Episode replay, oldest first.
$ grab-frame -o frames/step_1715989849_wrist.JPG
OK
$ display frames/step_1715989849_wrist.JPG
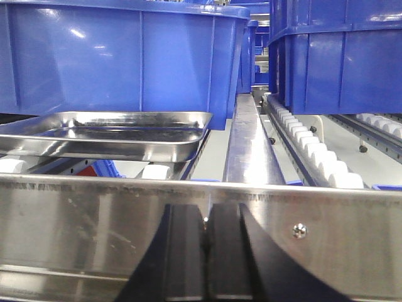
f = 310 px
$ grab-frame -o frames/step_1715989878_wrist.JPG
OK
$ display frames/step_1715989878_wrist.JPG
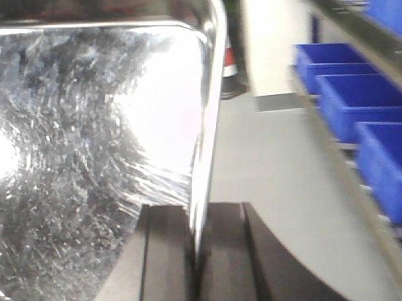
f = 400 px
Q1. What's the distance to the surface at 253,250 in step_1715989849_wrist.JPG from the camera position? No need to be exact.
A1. 0.08 m

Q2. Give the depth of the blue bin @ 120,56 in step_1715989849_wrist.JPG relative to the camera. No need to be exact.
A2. 0.45 m

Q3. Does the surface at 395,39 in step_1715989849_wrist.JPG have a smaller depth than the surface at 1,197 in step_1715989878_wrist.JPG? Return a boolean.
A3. false

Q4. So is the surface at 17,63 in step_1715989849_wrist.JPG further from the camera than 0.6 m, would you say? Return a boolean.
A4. false

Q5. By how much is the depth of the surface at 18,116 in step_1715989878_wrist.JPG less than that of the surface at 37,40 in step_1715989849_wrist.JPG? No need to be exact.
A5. 0.25 m

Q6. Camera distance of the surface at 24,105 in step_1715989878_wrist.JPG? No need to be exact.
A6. 0.20 m

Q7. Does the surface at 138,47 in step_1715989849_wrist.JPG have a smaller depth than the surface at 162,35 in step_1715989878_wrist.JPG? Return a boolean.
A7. false

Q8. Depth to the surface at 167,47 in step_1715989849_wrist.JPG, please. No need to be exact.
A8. 0.44 m

